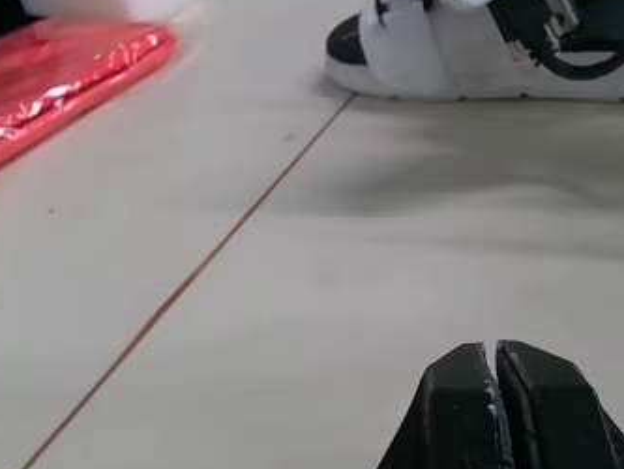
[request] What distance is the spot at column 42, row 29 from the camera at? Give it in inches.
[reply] 20.8 inches
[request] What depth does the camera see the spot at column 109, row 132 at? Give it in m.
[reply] 0.421 meters
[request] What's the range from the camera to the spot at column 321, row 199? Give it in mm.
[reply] 288 millimeters
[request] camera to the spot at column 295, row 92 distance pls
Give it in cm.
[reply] 38.3 centimeters
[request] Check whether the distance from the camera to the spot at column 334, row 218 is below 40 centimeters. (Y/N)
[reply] Y
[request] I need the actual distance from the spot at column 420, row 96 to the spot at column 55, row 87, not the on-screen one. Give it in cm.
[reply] 22.1 centimeters
